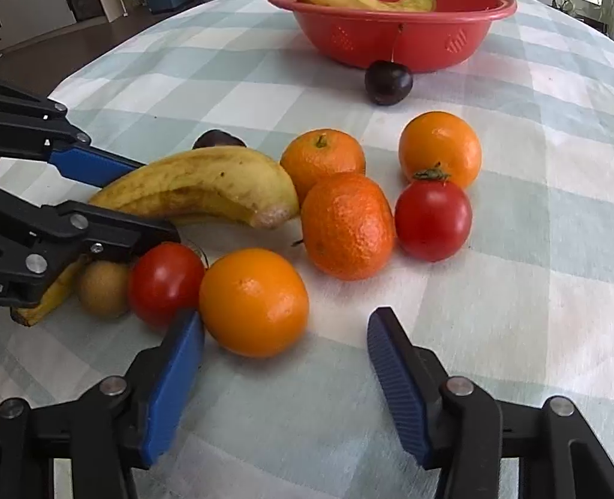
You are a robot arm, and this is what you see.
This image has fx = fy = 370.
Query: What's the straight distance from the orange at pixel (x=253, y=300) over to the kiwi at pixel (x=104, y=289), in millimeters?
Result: Around 68 millimeters.
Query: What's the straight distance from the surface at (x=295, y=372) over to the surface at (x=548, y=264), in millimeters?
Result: Around 113 millimeters.
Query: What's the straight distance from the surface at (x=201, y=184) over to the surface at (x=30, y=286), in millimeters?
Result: Around 73 millimeters.
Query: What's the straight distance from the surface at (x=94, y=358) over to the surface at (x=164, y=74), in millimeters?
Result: Around 251 millimeters.
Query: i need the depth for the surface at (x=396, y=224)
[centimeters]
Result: It's about 13.9 centimeters away.
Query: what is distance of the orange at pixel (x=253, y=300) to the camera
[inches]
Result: I'd estimate 4.3 inches.
